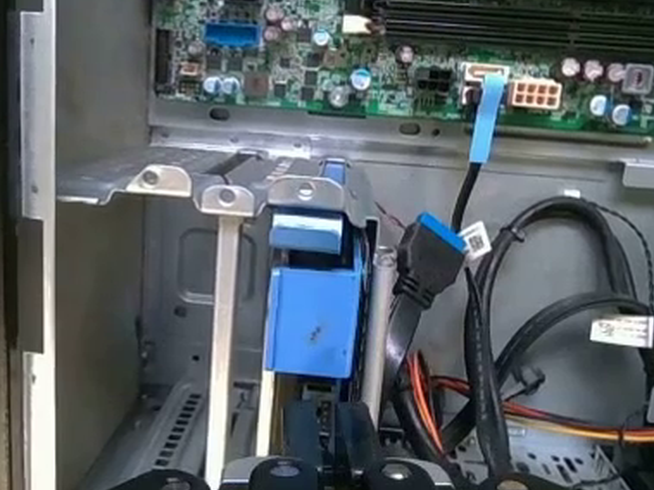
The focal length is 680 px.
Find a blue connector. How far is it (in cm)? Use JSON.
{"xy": [232, 35], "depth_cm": 29.1}
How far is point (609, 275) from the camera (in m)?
0.305
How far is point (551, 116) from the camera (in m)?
0.287
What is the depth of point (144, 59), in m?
0.288
